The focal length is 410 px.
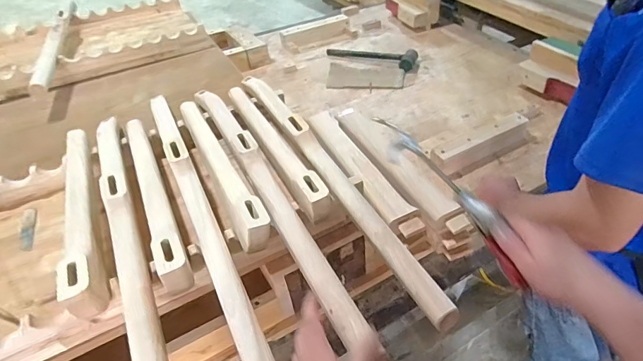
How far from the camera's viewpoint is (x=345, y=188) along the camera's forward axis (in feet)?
1.952

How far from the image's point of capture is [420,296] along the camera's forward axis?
46.7cm

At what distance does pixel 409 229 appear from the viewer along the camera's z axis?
638 mm

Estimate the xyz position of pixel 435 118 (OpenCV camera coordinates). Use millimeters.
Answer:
(328, -176, 1116)

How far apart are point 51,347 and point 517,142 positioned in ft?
3.256

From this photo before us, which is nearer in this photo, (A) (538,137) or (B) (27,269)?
(B) (27,269)

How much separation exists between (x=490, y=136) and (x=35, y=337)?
0.881 metres

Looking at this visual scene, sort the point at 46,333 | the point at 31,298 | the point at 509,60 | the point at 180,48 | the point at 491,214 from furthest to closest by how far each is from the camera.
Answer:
the point at 509,60 > the point at 180,48 > the point at 31,298 > the point at 46,333 > the point at 491,214

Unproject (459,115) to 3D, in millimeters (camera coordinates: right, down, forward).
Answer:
(396, -184, 1111)

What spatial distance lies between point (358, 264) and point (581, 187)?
0.396 m

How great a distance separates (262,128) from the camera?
732mm

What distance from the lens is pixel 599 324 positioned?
1.082ft

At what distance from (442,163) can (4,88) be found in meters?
1.074

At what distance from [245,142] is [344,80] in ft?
2.279

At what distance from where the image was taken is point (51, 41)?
3.711 feet

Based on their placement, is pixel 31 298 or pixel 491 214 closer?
pixel 491 214

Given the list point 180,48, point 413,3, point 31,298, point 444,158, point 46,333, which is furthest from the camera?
point 413,3

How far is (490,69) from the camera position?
50.94 inches

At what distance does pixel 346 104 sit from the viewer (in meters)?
1.218

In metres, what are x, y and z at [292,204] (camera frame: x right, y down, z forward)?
(-0.040, 0.035, 0.613)

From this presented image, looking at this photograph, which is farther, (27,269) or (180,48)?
(180,48)

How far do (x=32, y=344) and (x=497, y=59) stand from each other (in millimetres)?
1399

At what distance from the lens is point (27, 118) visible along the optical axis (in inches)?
40.63
